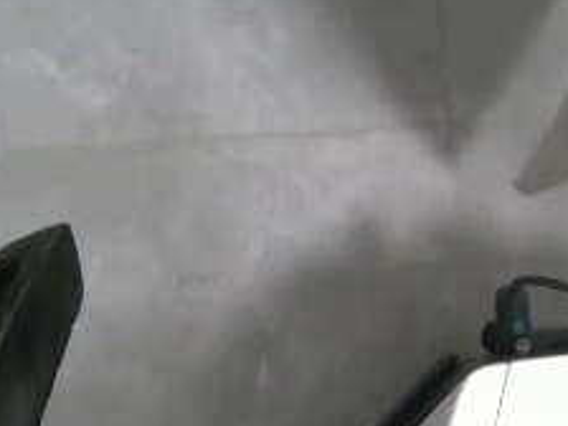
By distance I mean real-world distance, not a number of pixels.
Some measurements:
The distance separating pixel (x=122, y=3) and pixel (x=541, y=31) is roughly four hundred ten millimetres.
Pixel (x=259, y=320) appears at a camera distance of seven hundred ninety-one millimetres.
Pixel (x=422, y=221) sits eight hundred four millimetres from the camera.
